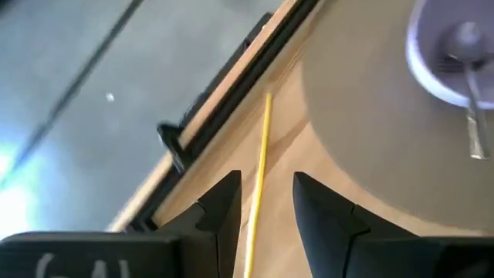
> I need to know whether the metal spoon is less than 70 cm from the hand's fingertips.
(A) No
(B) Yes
B
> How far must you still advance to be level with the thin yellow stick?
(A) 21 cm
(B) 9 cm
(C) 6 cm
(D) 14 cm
A
